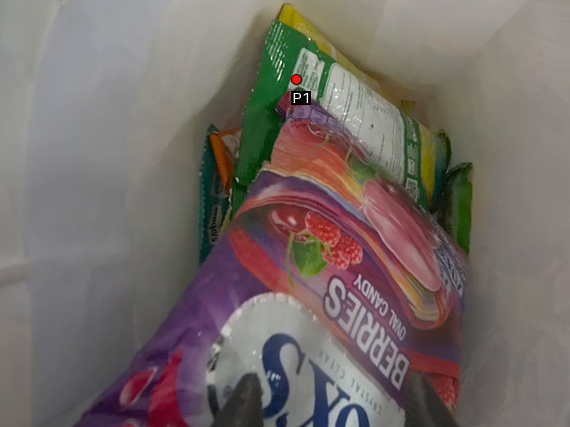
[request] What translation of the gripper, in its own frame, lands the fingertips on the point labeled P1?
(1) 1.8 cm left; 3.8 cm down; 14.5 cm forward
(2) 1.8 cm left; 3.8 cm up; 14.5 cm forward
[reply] (2) 1.8 cm left; 3.8 cm up; 14.5 cm forward
